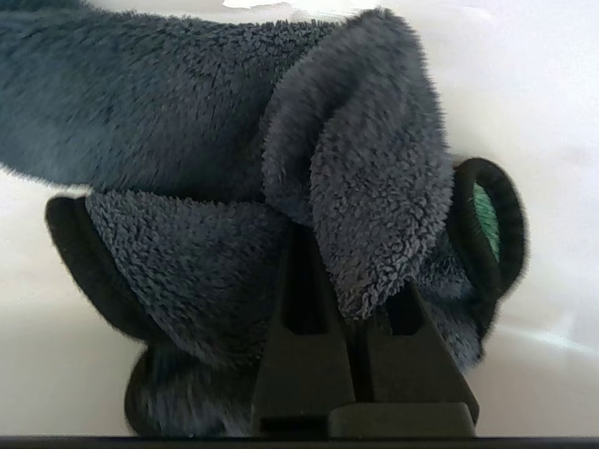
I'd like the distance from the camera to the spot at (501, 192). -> around 12.6 cm
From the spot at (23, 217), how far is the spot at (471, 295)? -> around 14.4 cm
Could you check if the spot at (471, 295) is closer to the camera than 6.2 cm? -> no
